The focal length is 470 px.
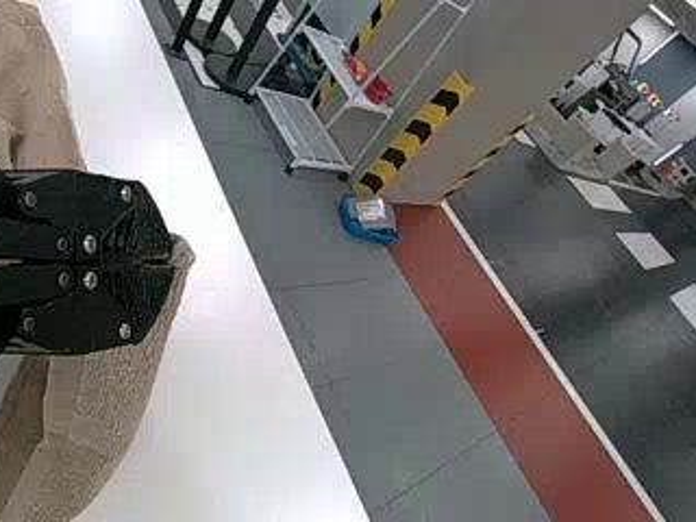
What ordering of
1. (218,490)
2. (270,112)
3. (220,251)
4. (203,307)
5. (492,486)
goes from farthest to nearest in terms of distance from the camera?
(270,112) → (492,486) → (220,251) → (203,307) → (218,490)

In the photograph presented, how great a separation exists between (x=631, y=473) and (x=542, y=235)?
2070 millimetres

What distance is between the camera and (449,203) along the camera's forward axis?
334.0 cm

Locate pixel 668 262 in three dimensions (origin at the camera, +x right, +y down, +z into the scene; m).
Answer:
(4.528, 0.015, 6.783)

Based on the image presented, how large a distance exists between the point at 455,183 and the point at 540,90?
0.726m

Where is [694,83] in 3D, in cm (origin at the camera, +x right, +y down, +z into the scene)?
(729.1, -373.4, 1009.5)

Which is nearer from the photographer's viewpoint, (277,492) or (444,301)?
(277,492)

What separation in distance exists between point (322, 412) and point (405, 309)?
78.8 centimetres

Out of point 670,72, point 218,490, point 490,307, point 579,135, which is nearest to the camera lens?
point 218,490

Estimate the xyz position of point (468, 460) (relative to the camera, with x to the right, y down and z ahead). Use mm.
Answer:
(473, 783, 1871)

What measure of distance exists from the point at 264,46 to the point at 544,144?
4713 millimetres

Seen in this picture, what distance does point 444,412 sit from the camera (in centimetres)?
195.4

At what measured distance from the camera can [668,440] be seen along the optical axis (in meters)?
3.147

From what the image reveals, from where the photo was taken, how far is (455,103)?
86.39 inches

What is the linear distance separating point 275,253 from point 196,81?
3.540ft

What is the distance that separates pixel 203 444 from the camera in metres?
0.448

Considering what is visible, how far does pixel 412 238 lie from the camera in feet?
8.849

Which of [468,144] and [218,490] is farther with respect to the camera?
[468,144]

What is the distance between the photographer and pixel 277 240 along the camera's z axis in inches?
77.46

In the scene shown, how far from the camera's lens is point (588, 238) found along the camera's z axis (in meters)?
5.017

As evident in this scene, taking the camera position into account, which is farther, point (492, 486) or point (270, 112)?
point (270, 112)

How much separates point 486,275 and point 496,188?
4.820 feet

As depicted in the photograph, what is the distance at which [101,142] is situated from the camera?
1.973 ft
